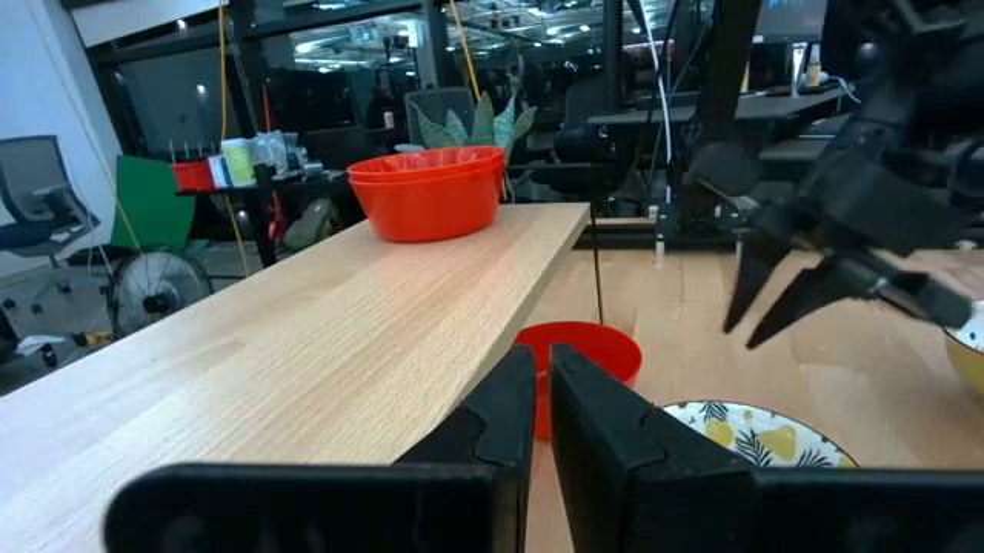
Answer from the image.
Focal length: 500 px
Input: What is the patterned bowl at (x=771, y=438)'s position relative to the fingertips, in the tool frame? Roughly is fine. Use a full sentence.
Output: The displacement from the fingertips to the patterned bowl at (x=771, y=438) in the end-effector frame is 15 cm right, 13 cm down and 14 cm forward.
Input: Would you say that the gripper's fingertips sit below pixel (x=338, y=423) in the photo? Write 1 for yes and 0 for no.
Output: 0.
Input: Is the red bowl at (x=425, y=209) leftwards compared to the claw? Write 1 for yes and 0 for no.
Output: 1
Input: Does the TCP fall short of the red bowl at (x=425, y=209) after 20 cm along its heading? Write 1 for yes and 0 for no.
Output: 1
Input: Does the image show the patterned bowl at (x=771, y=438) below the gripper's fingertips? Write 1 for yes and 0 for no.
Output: 1.
